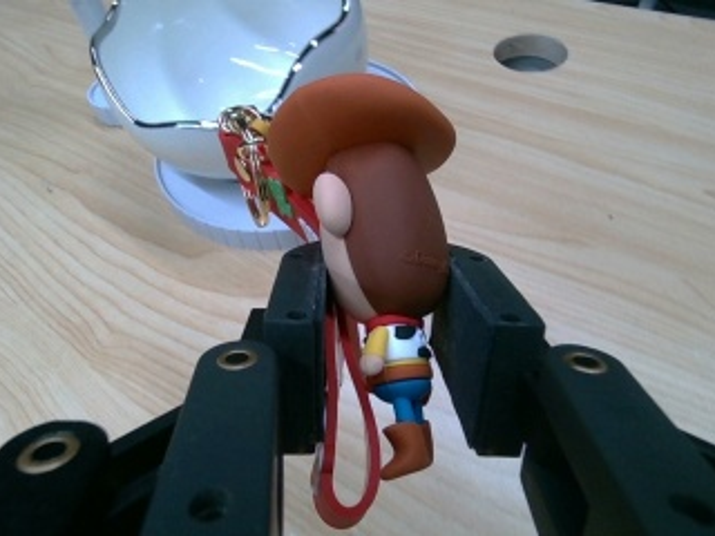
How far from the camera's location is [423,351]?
0.086m

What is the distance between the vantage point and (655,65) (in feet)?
1.054

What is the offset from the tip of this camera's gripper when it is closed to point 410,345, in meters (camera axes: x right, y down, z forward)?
(0.004, 0.007, -0.027)

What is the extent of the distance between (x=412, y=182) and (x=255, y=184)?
0.065 meters

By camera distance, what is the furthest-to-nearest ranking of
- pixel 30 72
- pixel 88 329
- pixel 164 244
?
pixel 30 72, pixel 164 244, pixel 88 329

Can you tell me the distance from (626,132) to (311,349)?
281 mm

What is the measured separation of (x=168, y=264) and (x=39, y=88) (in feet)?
0.824

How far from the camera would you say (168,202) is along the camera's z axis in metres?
0.271

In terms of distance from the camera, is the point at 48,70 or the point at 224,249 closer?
the point at 224,249

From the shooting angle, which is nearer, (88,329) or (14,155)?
(88,329)

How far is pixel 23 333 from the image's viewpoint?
243mm

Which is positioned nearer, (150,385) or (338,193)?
(338,193)

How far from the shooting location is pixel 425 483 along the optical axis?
183 millimetres

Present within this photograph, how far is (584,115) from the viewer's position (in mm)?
299

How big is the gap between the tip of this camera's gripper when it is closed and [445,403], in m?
0.105

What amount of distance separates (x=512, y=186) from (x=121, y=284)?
21.8 centimetres

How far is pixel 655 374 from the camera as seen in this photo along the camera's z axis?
20.0 centimetres

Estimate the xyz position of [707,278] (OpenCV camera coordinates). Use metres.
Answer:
(0.159, 0.005, 0.224)

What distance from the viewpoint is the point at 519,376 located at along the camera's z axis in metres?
0.076

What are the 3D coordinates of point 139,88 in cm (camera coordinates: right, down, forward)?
(-11.6, -9.6, 25.4)

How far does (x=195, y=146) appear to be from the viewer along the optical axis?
0.219m

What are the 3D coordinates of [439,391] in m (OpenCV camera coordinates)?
(0.034, 0.052, 0.203)

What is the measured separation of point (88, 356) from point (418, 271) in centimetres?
20.6

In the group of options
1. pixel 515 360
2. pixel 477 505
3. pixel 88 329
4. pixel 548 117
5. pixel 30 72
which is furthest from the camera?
pixel 30 72

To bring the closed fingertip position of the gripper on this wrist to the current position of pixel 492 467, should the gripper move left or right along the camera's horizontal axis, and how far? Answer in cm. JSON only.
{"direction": "right", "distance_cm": 4.5}

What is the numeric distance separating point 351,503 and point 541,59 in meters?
0.332

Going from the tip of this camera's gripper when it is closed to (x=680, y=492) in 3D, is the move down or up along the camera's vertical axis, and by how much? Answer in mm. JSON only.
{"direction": "down", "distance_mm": 16}
